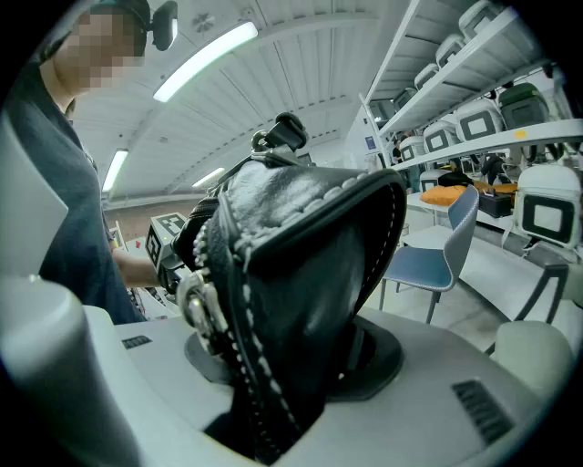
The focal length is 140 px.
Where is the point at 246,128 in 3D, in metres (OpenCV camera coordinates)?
(-1.041, -2.420, 2.623)

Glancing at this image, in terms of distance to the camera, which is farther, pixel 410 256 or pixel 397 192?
pixel 410 256

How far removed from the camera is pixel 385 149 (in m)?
1.286

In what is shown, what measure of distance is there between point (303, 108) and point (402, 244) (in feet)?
10.973

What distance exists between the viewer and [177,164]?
9.025 ft

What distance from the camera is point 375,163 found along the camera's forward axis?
12.962 feet

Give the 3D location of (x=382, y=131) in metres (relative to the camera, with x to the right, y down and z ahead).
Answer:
(1.002, -1.129, 1.156)

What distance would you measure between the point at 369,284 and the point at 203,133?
3566 mm

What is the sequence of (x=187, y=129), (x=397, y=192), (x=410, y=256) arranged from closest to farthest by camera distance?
(x=397, y=192)
(x=410, y=256)
(x=187, y=129)

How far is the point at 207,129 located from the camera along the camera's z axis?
2.171 m

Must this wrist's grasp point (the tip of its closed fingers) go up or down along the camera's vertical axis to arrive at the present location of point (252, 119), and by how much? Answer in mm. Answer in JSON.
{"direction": "up", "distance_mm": 2511}

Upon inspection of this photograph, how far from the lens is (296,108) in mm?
2438

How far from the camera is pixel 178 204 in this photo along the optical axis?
12.785 ft

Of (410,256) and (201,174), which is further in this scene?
(201,174)

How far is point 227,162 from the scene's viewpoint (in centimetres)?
353.1

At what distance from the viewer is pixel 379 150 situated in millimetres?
3860

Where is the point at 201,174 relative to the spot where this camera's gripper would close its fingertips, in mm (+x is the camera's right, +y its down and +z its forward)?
(-2693, -1821, 3411)

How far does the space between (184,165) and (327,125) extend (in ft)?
13.935

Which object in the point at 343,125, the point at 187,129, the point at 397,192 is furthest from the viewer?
the point at 343,125

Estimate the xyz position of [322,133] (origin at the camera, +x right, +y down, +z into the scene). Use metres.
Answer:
(1.015, -3.353, 3.970)

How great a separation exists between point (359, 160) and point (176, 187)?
5999 millimetres

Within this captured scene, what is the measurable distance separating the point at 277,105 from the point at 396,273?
334.2 cm

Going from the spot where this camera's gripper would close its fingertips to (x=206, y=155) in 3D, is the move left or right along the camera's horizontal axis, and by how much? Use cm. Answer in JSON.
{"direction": "left", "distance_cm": 225.3}

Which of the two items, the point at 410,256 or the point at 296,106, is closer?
the point at 410,256

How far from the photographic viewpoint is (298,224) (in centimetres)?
7.5

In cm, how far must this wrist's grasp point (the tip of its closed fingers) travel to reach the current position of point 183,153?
401.8

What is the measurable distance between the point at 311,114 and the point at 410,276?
3749 mm
